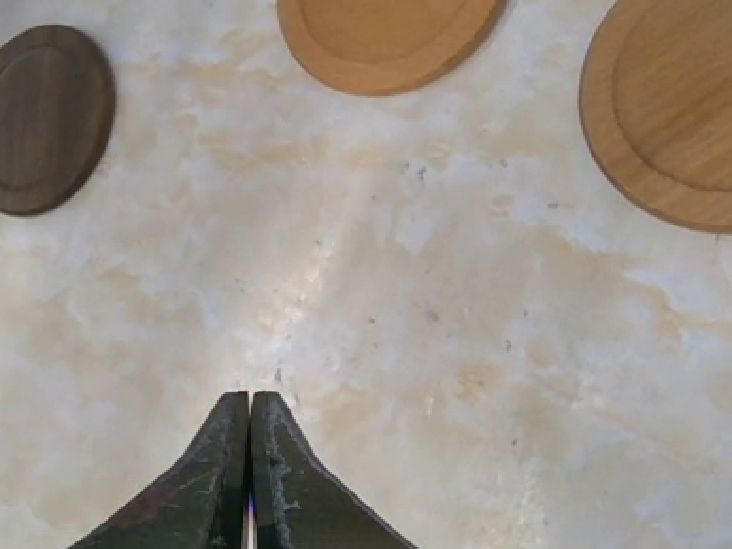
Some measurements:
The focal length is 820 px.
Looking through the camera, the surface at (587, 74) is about 26.9 centimetres away.
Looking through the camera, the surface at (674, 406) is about 24.8 centimetres away.
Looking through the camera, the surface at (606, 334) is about 25.9 centimetres away.
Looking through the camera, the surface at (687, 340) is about 25.0 centimetres away.
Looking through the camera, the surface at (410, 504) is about 27.2 centimetres away.
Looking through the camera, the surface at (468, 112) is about 28.7 centimetres away.
